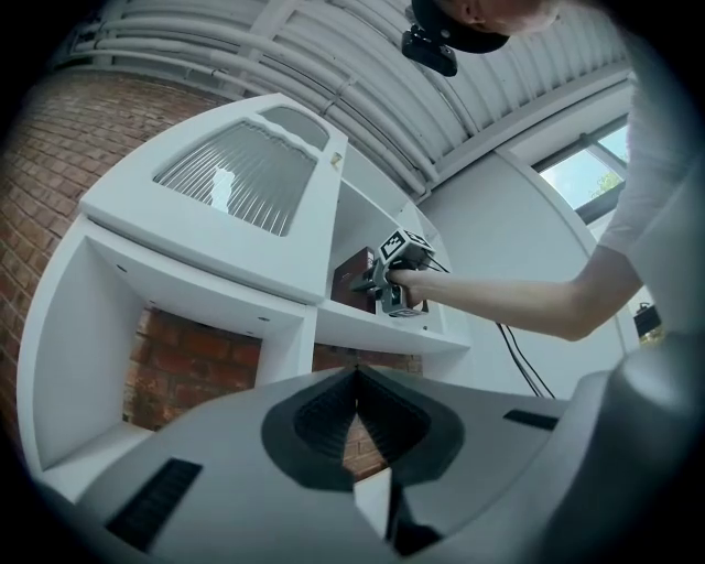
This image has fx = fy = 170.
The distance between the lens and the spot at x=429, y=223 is 80.6cm.
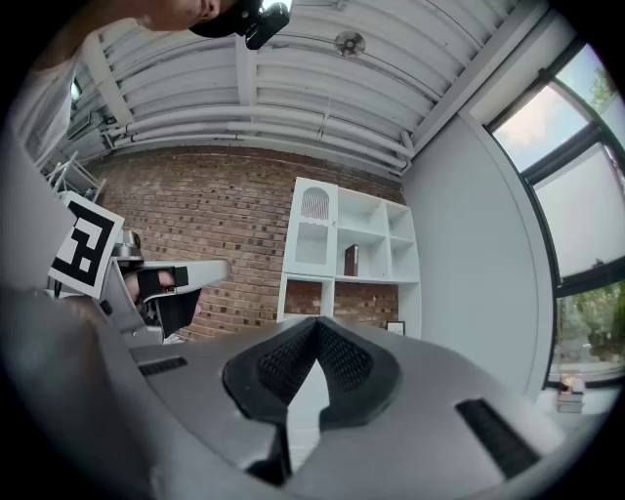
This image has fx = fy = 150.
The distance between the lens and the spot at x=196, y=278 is 12.7cm.
